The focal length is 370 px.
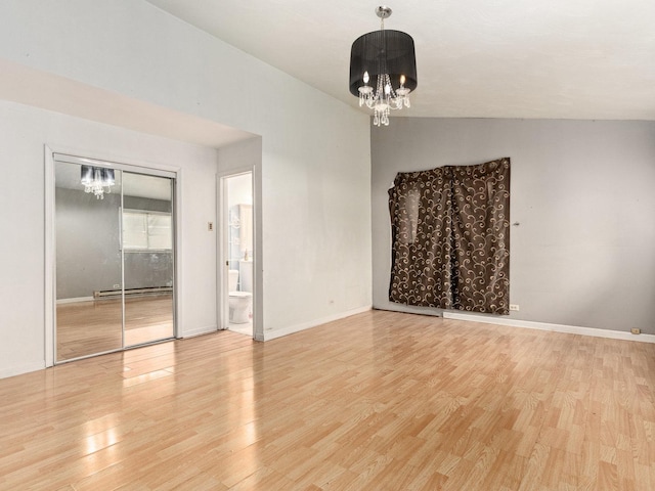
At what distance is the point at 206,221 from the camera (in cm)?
520

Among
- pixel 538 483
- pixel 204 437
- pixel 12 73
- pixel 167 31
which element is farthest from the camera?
pixel 167 31

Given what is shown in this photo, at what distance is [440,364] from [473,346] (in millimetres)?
885

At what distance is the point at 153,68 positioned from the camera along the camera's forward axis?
3.56 meters

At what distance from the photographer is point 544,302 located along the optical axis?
524 centimetres

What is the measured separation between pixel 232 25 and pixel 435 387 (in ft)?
13.2

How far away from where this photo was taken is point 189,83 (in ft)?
12.7

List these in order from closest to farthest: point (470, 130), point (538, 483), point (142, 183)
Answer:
point (538, 483)
point (142, 183)
point (470, 130)

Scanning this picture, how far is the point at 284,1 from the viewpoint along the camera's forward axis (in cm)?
329

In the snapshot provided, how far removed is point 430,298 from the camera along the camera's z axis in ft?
20.1

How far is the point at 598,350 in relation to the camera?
4301mm

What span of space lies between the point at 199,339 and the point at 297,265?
1.62m

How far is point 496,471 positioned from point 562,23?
3.19 meters

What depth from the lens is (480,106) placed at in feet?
16.9

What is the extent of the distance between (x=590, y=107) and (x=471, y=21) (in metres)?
2.38

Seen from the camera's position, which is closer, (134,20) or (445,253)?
(134,20)

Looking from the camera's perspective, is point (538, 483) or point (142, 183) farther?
point (142, 183)

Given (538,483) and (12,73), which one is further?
(12,73)

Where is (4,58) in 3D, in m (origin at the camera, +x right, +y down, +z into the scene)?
(-2.35, -1.36, 2.70)

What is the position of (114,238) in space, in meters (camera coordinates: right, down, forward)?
(-2.47, -0.08, 4.30)

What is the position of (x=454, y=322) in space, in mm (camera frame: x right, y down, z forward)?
(1962, 1190, 5719)

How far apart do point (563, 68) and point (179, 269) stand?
15.9 ft

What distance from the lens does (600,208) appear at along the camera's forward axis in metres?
4.86
